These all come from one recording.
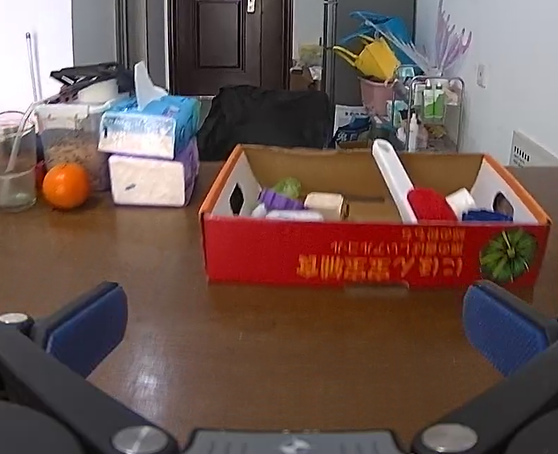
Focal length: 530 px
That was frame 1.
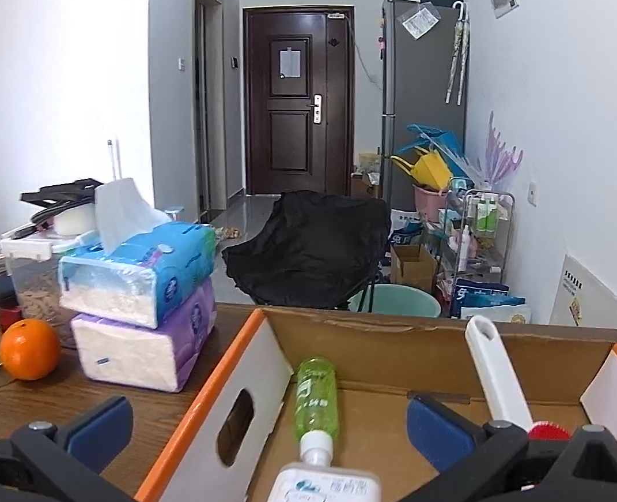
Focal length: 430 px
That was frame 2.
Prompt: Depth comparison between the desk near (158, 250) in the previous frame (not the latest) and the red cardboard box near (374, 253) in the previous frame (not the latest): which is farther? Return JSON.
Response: {"result": "desk"}

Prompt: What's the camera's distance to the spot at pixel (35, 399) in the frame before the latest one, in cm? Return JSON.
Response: {"result_cm": 7.3}

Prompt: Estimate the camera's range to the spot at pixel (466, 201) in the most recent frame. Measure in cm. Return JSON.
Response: {"result_cm": 181.5}

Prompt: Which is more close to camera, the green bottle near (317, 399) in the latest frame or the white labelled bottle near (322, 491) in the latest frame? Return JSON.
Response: {"result": "white labelled bottle"}

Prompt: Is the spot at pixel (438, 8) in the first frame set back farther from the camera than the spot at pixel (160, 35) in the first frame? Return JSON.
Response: {"result": false}

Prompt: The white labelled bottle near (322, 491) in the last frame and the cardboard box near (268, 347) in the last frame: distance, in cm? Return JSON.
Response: {"result_cm": 15.1}

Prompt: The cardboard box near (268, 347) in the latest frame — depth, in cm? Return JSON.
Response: {"result_cm": 34.2}

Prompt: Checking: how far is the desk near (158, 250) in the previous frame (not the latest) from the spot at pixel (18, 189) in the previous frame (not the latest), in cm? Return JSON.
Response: {"result_cm": 23.8}

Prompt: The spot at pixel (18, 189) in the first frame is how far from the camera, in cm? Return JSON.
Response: {"result_cm": 64.0}

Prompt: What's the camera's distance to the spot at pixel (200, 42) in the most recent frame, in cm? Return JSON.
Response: {"result_cm": 334.5}

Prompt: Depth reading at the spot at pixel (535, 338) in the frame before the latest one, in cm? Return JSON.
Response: {"result_cm": 10.0}

